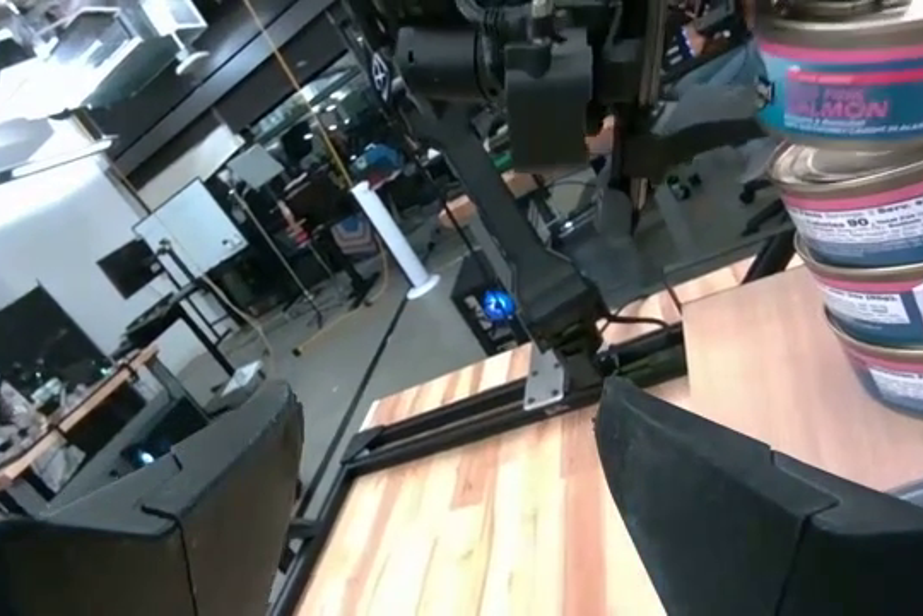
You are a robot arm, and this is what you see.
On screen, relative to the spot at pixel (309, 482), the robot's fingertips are higher.
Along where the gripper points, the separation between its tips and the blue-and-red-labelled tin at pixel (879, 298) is 11.5 cm.
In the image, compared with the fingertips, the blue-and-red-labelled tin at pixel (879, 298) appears higher.
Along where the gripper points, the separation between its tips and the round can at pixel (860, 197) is 11.1 cm.
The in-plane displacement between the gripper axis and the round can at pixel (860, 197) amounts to 16.3 cm right and 2.6 cm up.
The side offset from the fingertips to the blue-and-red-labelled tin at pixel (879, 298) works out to 18.6 cm right.
